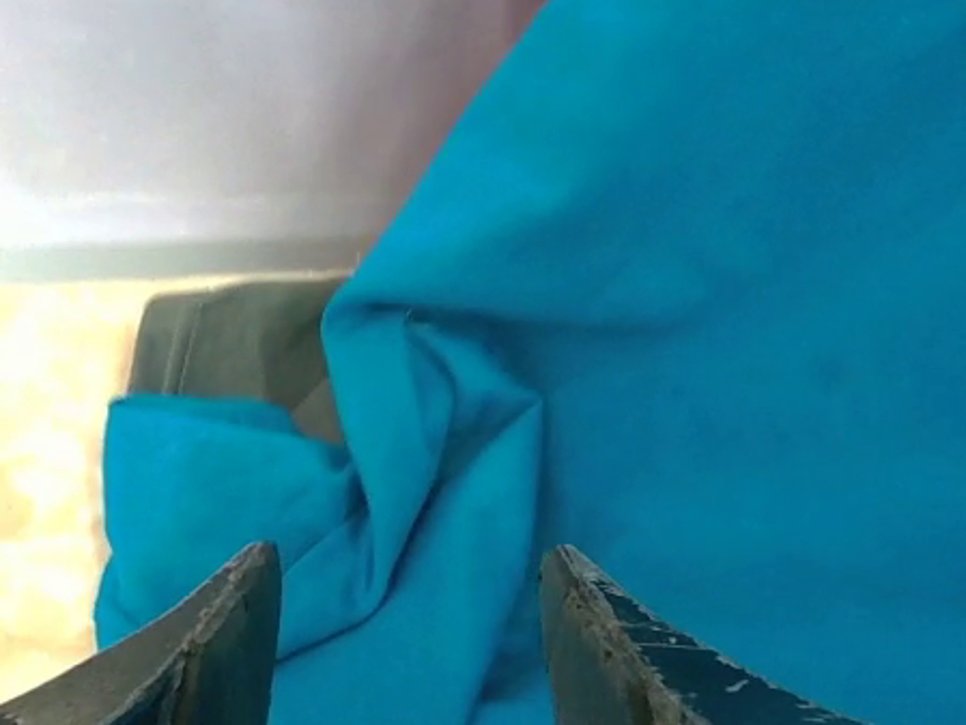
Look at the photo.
Is the cloth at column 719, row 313 less than 200 millimeters from the gripper's fingertips?
1) Yes
2) No

1)

